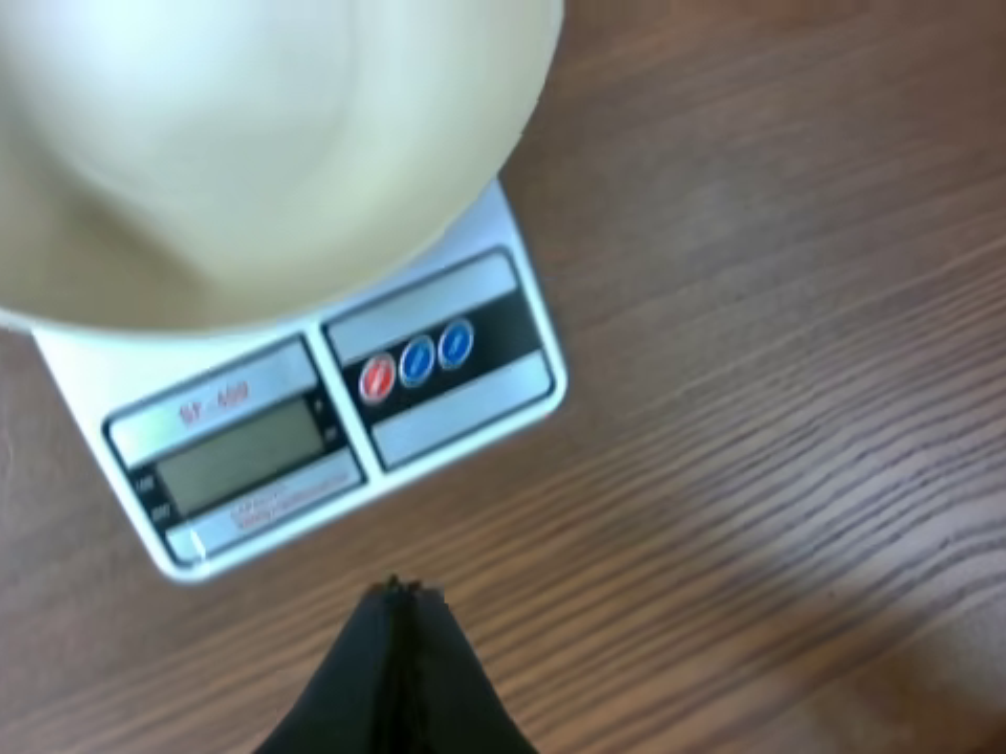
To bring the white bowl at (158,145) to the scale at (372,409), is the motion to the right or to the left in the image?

right

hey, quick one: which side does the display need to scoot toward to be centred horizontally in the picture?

right

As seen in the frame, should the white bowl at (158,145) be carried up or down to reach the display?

down

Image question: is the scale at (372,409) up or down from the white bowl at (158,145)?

down

